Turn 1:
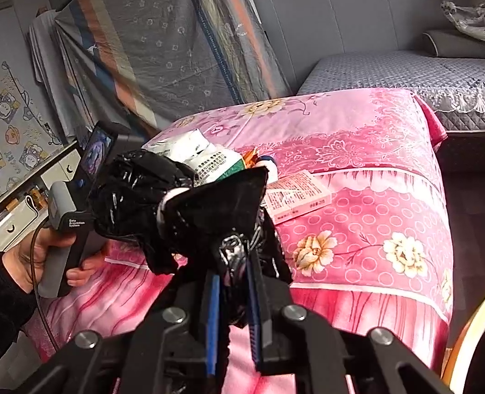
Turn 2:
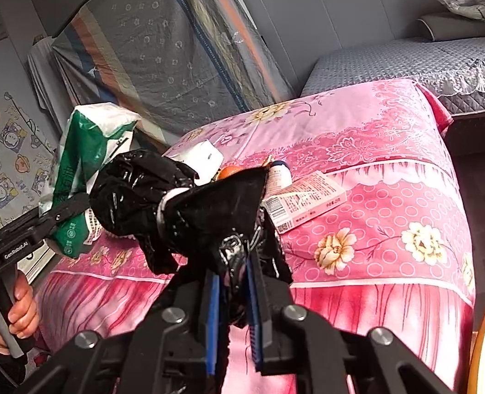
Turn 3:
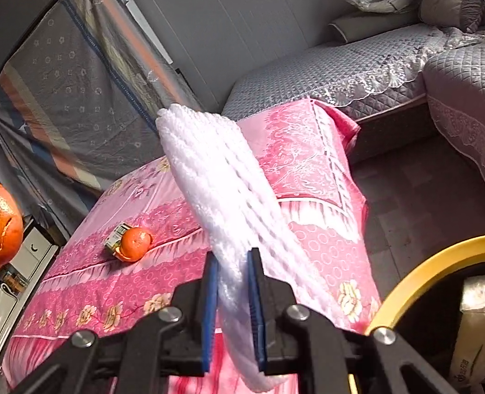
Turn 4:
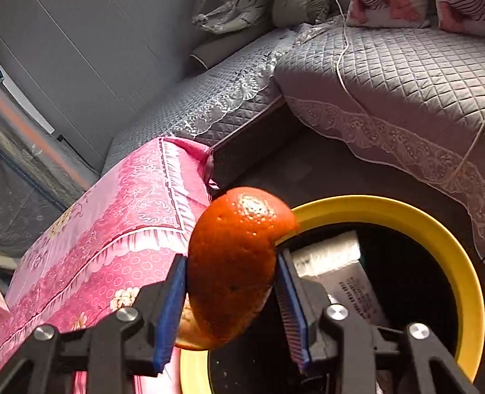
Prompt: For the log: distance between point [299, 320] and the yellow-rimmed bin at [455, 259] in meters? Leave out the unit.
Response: 0.17

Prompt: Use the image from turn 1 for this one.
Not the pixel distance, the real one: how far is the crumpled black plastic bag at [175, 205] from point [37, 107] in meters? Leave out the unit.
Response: 2.91

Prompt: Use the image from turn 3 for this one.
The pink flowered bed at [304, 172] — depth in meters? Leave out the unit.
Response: 0.42

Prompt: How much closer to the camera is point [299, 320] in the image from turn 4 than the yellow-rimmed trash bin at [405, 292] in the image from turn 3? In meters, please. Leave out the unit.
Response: 0.15

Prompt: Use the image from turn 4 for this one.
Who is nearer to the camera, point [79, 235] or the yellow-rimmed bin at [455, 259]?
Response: yellow-rimmed bin at [455, 259]

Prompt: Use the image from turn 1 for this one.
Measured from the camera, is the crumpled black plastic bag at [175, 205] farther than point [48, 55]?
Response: No

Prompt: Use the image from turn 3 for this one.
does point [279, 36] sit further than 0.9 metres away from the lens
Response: Yes

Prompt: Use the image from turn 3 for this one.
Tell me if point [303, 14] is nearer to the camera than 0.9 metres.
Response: No

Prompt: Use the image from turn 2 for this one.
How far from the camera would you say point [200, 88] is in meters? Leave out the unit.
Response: 1.65

